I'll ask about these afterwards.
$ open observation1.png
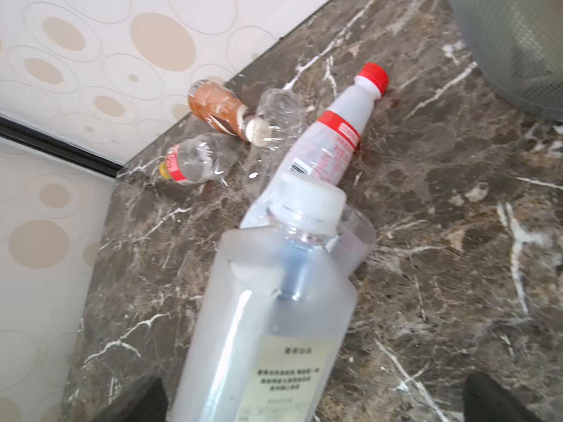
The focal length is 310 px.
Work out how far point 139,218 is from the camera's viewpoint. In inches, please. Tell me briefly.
I'd say 26.1 inches.
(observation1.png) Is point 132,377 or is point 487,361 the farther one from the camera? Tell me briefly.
My answer is point 132,377.
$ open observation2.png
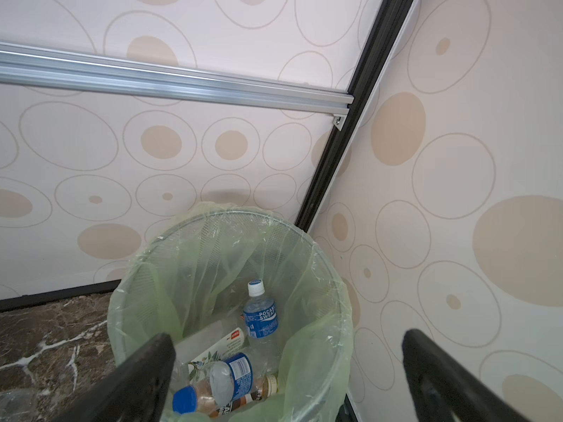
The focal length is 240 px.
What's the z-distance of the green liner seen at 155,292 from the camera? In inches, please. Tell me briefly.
That's 12.2 inches.
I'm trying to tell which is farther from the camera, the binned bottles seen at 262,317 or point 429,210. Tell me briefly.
the binned bottles seen at 262,317
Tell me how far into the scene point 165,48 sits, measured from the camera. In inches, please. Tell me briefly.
11.9 inches from the camera.
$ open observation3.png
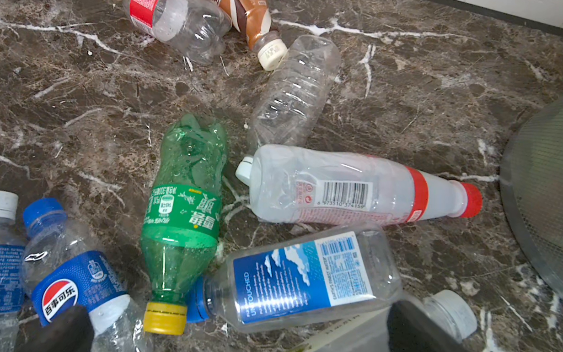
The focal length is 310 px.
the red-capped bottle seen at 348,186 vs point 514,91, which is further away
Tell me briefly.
Looks like point 514,91.
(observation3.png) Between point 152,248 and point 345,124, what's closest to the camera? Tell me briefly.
Point 152,248 is closest.
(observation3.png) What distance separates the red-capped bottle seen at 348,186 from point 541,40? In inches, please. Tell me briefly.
I'd say 13.5 inches.
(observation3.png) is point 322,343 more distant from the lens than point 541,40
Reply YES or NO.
NO
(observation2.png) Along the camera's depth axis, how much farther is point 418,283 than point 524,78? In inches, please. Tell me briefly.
4.9 inches farther.
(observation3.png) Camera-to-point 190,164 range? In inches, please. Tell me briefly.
The depth is 9.6 inches.
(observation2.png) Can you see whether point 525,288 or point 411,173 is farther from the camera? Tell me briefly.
Point 411,173 is further.
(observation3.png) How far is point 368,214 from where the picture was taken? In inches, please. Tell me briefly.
10.2 inches.
